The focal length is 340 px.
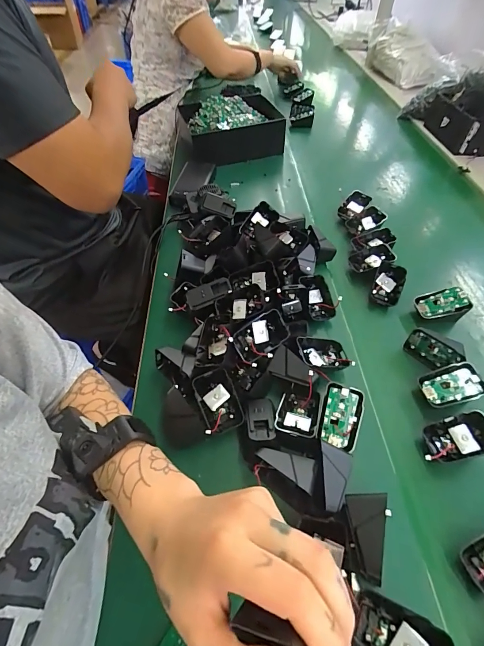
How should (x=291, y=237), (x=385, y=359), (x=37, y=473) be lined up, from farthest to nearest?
(x=291, y=237) → (x=385, y=359) → (x=37, y=473)

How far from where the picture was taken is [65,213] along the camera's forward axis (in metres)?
0.58

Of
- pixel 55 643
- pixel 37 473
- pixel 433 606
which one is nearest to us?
pixel 37 473

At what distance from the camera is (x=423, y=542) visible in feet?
1.22

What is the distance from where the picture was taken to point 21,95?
366 millimetres

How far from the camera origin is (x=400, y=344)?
505 millimetres

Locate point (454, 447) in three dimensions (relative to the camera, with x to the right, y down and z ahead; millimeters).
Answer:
(233, 134, 397)

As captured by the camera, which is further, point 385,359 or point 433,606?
point 385,359

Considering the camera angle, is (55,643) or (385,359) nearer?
(55,643)

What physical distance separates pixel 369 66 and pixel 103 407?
5.287ft

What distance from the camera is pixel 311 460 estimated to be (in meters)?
0.37

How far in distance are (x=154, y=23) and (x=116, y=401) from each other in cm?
122.0

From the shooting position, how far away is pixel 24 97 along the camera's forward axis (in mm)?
368

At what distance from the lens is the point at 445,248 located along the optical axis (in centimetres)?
112.8

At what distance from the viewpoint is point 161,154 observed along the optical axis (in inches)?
49.55

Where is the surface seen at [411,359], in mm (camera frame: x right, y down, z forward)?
(237, 49, 492)

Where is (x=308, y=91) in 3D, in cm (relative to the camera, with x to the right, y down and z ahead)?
(22.2, -77.1, 107.7)

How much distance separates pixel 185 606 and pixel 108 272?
0.53 metres

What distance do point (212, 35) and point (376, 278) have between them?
0.96 metres

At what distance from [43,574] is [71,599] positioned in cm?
9.5

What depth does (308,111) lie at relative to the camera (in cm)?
96.5

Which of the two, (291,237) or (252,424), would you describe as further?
(291,237)

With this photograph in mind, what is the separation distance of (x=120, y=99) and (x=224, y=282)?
0.41 meters
